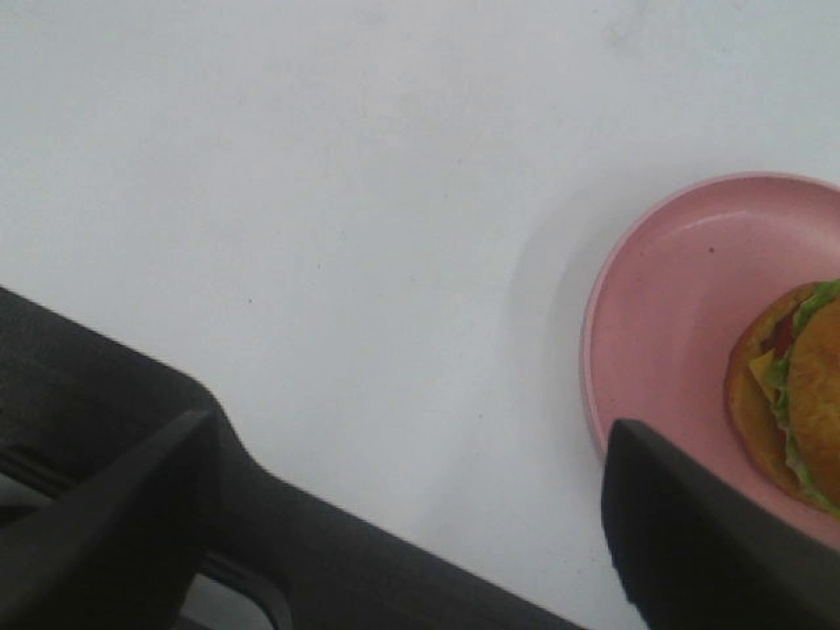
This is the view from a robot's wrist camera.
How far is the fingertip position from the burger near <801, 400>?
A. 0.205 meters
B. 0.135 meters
A
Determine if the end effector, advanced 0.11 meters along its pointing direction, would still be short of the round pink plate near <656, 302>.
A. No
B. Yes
B
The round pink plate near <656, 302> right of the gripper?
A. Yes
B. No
A
